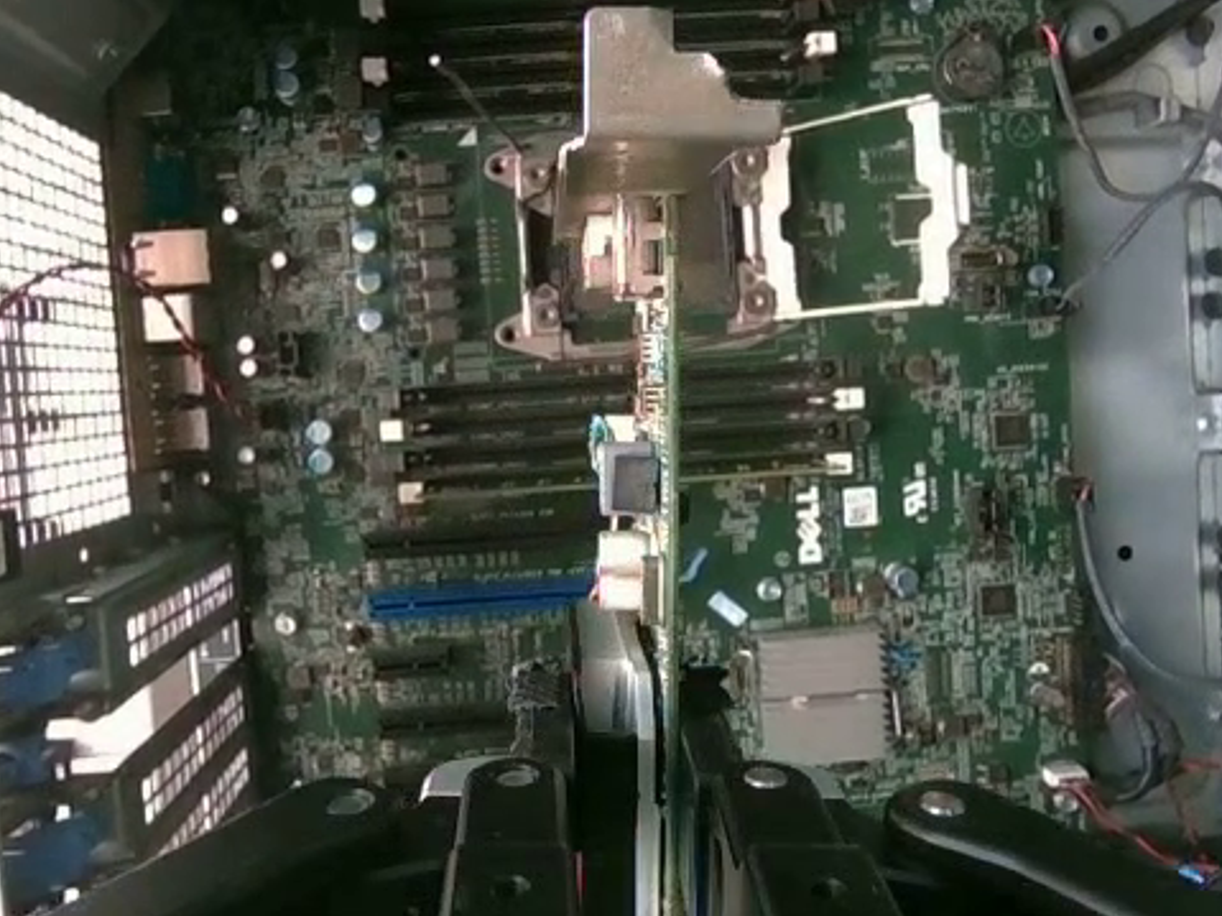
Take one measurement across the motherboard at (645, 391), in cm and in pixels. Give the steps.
Actual size: about 27.9 cm
Opposite edges: (242, 410), (1065, 373)
Apparent size = sqrt((1065 - 242)^2 + (410 - 373)^2) = 824 px
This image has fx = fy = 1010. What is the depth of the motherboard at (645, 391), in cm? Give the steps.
Distance from the camera = focal length * actual size / apparent size = 1010 * 27.9 / 824 = 34.2 cm
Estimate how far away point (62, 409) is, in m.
0.264
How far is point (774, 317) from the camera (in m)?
0.324
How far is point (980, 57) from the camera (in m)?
0.333
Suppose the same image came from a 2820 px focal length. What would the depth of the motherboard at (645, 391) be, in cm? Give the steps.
Distance from the camera = focal length * actual size / apparent size = 2820 * 27.9 / 824 = 95.5 cm
